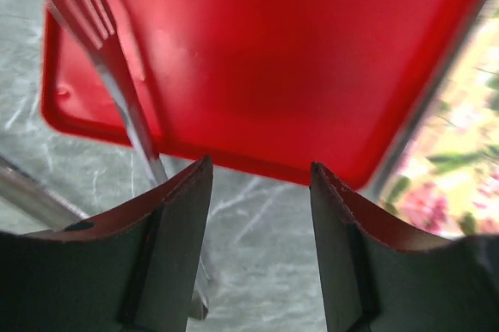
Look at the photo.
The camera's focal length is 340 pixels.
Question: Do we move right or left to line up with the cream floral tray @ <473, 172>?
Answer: right

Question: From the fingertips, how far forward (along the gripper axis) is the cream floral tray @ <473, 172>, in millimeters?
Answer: 53 mm

